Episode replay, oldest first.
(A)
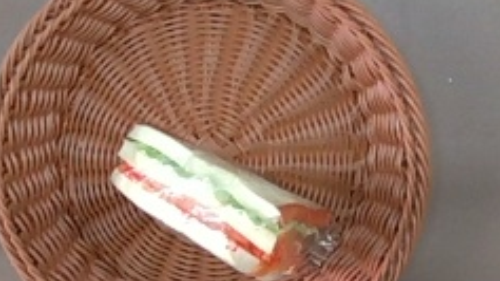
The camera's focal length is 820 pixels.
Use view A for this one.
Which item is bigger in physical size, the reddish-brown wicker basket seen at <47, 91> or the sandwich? the reddish-brown wicker basket
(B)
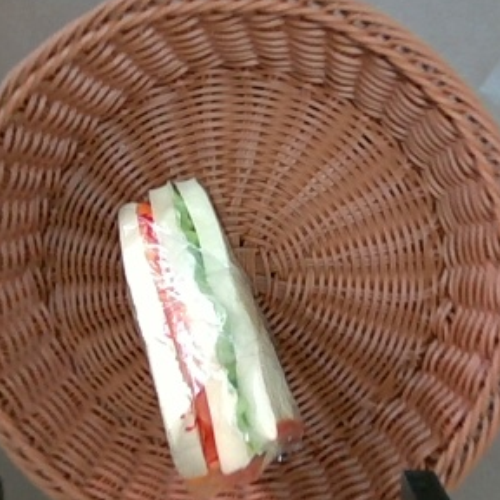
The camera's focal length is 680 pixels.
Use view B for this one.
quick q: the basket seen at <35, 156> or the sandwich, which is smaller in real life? the sandwich
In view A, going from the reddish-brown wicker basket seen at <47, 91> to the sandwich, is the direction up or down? down
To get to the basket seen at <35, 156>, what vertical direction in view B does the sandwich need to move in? up
